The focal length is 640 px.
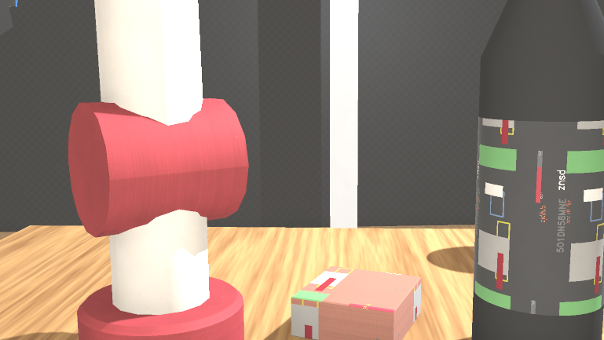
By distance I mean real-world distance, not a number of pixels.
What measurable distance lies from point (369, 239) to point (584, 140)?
361 mm

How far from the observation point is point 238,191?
393 millimetres

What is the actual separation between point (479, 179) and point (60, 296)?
0.34 m

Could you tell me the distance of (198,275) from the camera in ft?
1.29

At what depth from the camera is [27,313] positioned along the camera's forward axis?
0.48 meters

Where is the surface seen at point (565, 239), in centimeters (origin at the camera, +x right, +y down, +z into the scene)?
(14.7, 3.9, 35.7)

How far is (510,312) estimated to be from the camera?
14.71 inches

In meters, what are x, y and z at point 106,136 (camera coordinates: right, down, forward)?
(-0.107, -0.018, 0.345)

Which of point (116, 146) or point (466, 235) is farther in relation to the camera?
point (466, 235)

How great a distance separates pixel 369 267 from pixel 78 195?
0.953 feet

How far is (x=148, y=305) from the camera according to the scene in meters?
0.38

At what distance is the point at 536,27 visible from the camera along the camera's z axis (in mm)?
351

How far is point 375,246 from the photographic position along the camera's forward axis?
2.160 feet

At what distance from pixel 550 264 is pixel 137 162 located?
0.778ft

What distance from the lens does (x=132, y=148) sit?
1.147 ft

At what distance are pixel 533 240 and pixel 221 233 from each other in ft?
1.38

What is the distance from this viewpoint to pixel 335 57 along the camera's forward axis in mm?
2391

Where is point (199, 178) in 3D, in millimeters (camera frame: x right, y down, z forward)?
(-60, 5, 373)

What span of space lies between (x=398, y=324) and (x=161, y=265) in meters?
0.16

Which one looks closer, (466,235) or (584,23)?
(584,23)

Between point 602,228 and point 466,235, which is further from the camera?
point 466,235
